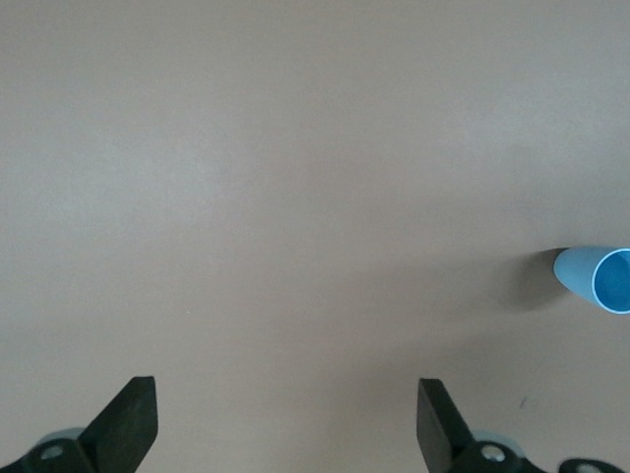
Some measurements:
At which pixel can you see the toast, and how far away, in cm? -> not found
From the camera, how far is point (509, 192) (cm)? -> 61.1 cm
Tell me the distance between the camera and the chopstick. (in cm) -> not found
